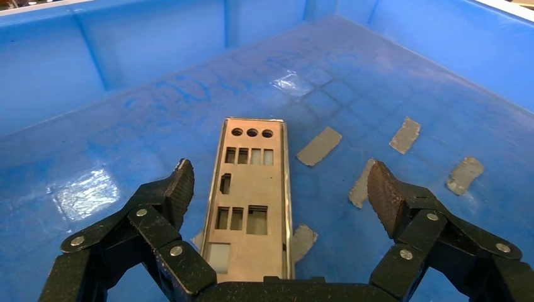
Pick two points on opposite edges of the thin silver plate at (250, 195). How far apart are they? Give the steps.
Physical span ≈ 5.0 cm
Edges: (208, 201), (290, 196)
Apparent span = √((290 − 208)² + (201 − 196)²) = 82 px
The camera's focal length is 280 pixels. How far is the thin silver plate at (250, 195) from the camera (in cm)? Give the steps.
Distance from the camera = focal length × physical span ÷ apparent span = 280 × 5.0 ÷ 82 = 17.1 cm
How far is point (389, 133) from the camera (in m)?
0.235
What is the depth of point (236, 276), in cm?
13.9
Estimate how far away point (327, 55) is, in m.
0.311
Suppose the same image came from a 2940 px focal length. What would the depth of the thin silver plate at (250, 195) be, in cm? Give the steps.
Distance from the camera = focal length × physical span ÷ apparent span = 2940 × 5.0 ÷ 82 = 179.3 cm
